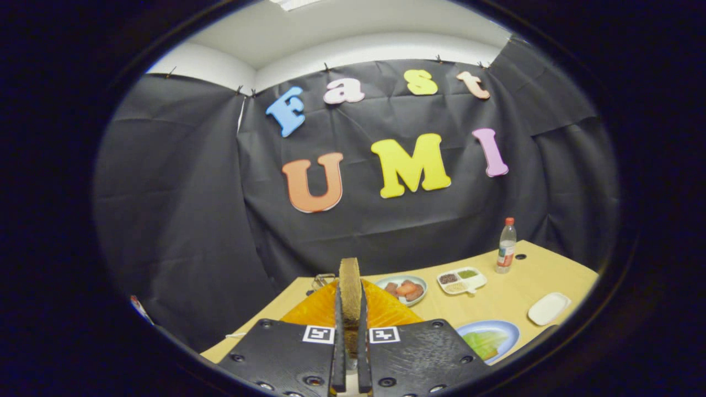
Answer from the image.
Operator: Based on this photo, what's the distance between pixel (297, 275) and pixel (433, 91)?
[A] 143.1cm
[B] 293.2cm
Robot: A
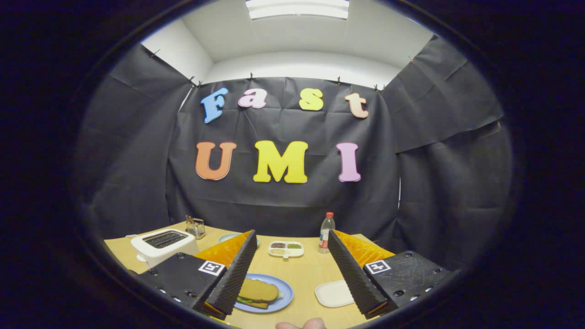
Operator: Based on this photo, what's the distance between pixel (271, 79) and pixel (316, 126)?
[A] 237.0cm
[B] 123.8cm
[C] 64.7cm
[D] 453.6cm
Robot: C
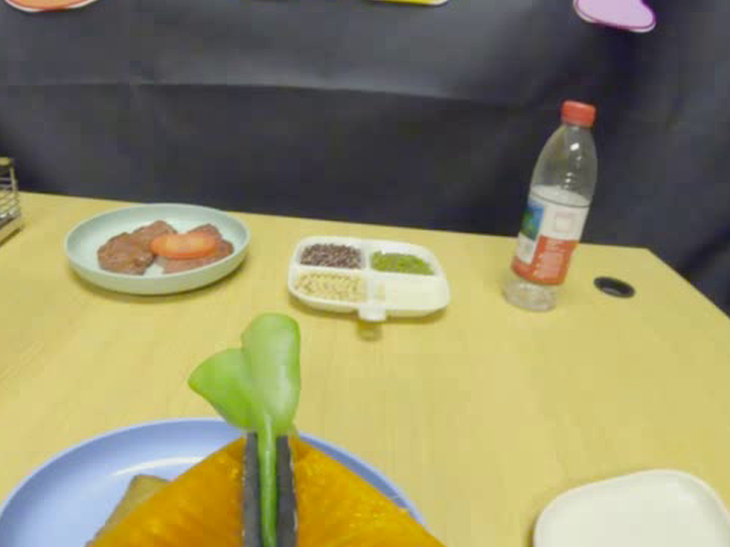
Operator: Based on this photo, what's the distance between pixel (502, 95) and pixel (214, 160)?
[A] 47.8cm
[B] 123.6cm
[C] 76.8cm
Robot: A
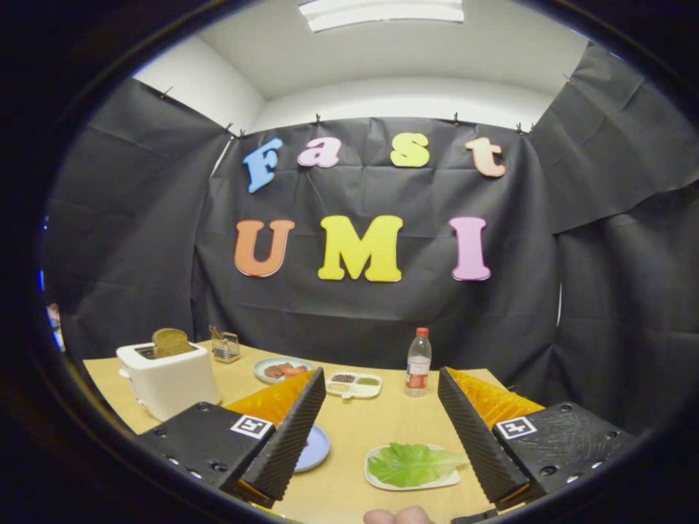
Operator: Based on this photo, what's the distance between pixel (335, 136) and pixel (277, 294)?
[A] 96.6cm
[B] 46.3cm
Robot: A
